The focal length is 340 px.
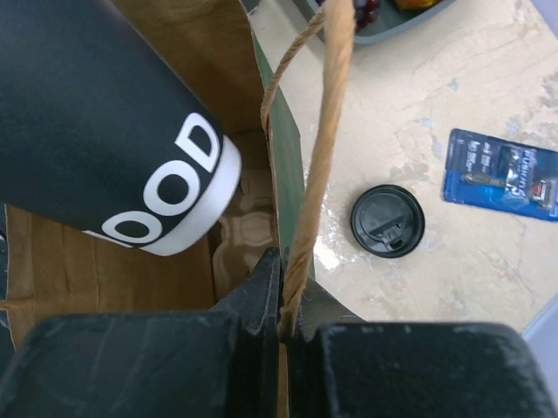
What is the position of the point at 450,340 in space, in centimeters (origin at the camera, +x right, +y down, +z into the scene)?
(1.6, 1.2, 3.2)

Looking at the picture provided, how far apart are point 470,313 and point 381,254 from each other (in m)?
0.177

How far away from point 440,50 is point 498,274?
329 mm

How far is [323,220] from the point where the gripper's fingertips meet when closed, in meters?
0.306

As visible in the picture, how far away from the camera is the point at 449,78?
0.477m

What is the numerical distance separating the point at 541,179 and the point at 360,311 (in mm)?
326

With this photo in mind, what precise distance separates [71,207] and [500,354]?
0.379 feet

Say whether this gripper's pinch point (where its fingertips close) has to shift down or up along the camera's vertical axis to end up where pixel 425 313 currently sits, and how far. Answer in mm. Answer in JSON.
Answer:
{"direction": "down", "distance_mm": 121}

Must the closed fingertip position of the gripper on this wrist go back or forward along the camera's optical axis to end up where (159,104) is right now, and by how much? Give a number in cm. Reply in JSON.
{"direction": "back", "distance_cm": 4.2}

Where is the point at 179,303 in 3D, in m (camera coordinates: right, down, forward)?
(-0.078, 0.065, 0.251)

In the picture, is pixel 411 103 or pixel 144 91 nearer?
pixel 144 91

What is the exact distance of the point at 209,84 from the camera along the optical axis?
248 mm

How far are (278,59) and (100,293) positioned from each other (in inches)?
14.26

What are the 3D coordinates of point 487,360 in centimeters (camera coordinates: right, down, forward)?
(1.8, 1.3, 3.1)

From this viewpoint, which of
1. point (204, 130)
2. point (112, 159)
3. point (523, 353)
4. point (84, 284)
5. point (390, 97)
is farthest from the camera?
point (390, 97)

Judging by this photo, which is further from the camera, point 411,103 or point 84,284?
point 411,103

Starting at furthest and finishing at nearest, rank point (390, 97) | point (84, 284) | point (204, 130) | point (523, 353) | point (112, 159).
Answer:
point (390, 97) → point (84, 284) → point (204, 130) → point (112, 159) → point (523, 353)

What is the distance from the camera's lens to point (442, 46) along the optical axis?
1.561 feet

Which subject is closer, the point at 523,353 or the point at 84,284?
the point at 523,353

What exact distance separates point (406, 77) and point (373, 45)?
63 mm

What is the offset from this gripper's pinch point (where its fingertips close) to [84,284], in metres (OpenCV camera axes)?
(-0.107, 0.020, 0.033)

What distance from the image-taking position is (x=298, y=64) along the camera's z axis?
0.444m

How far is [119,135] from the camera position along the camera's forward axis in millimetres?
98

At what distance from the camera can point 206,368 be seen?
0.031 m

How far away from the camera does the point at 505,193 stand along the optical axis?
1.569 feet

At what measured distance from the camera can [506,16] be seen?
1.610 ft

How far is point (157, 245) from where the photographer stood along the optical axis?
130 millimetres
